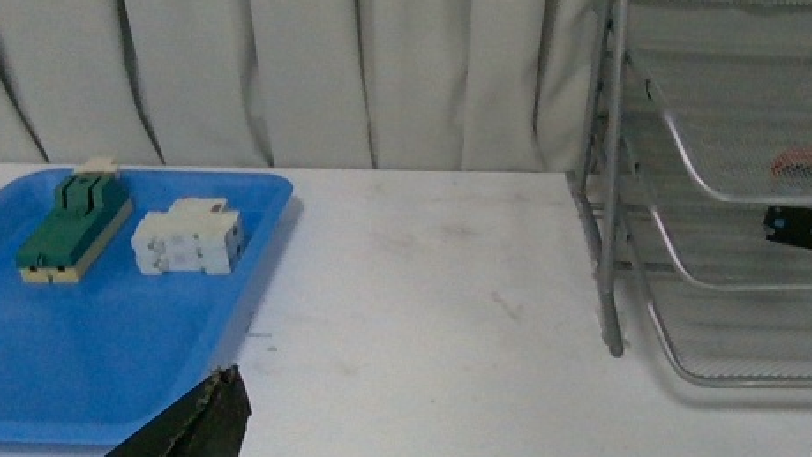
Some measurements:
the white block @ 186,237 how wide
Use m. 0.084 meters
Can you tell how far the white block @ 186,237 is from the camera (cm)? 55.6 centimeters
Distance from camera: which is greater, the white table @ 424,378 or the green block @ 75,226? the green block
